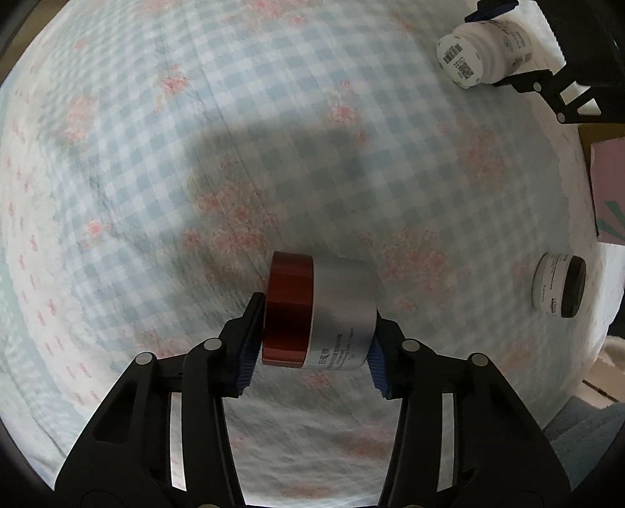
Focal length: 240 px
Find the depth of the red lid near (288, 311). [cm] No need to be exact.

About 9 cm.

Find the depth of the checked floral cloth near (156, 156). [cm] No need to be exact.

About 10 cm.

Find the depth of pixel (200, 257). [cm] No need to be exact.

About 11 cm.

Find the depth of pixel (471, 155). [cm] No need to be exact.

About 12 cm.

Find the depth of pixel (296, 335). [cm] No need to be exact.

About 9 cm.

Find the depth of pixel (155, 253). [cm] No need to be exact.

About 11 cm.

